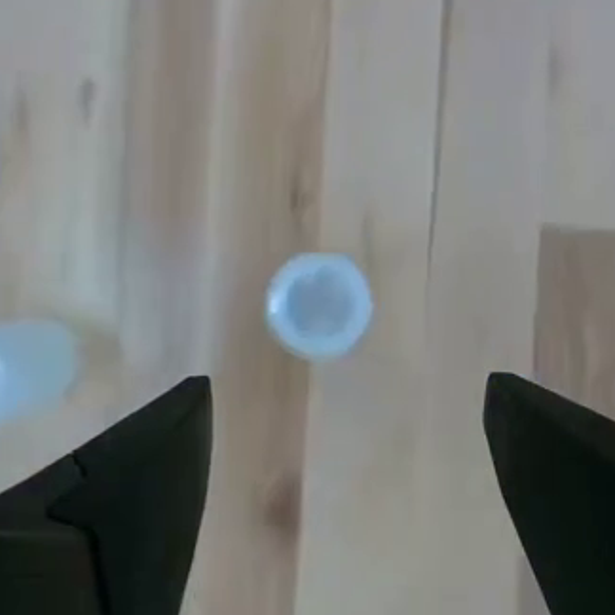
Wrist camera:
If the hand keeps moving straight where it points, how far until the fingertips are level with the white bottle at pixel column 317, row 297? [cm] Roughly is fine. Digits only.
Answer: 8
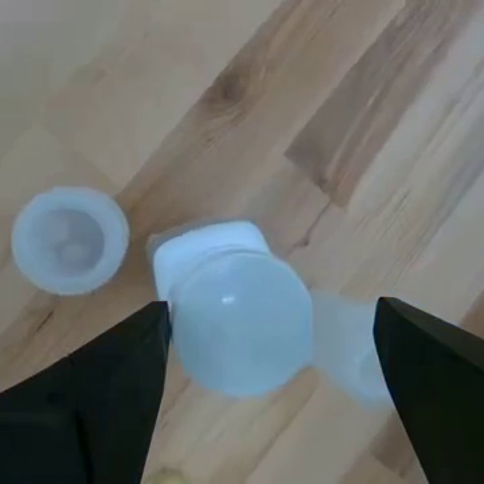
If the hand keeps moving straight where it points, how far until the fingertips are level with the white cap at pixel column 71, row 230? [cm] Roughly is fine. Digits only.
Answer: 2
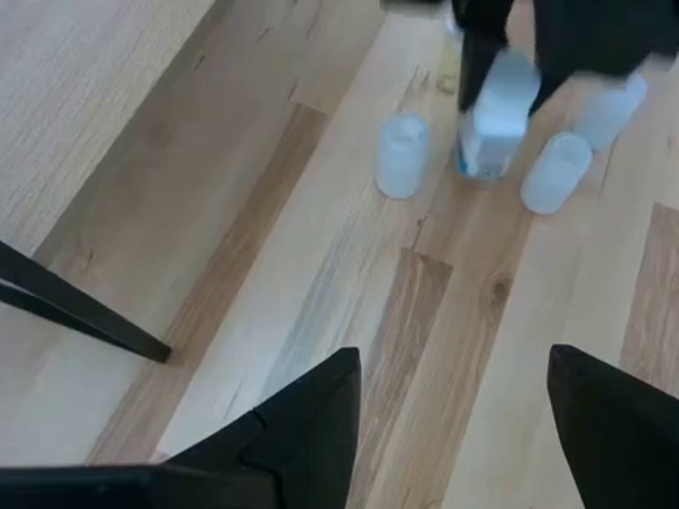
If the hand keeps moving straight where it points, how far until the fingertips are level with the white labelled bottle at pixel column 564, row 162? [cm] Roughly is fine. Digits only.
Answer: 24
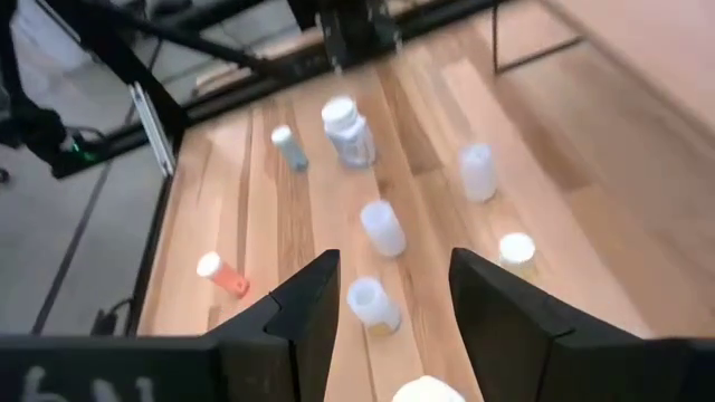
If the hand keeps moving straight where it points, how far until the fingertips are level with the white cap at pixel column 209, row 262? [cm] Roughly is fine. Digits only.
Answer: 23
